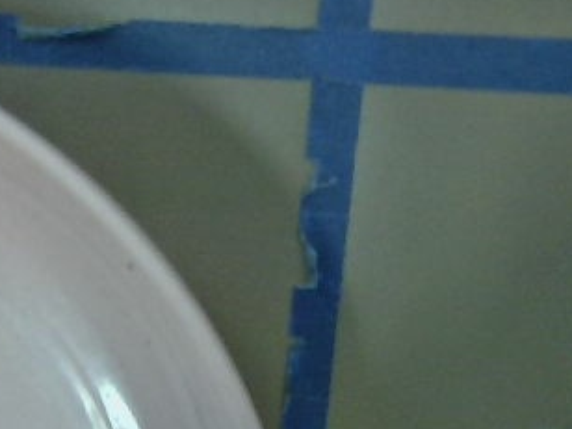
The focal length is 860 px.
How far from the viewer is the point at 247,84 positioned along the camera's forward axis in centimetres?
17.2

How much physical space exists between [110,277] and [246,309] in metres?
0.031

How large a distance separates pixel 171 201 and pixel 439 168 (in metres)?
0.054

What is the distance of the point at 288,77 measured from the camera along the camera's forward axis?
171 millimetres

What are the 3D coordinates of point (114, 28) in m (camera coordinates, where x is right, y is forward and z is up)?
(-0.034, 0.172, 0.037)

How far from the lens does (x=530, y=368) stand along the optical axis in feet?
0.589

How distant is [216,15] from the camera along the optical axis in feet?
0.558

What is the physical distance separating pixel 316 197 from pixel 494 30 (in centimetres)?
4.5

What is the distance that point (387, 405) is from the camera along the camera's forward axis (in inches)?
7.23

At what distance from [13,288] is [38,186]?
2.3cm

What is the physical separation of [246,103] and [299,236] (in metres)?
0.029

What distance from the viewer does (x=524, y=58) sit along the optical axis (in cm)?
16.8

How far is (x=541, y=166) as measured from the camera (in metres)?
0.171

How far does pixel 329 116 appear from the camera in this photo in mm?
172

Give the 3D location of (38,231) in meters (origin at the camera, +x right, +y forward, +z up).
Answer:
(-0.049, 0.166, -0.003)

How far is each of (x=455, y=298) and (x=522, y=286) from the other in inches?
0.52

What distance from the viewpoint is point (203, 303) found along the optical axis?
0.182m

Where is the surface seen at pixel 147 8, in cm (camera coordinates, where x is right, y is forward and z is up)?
(-2.7, 17.1, 4.0)
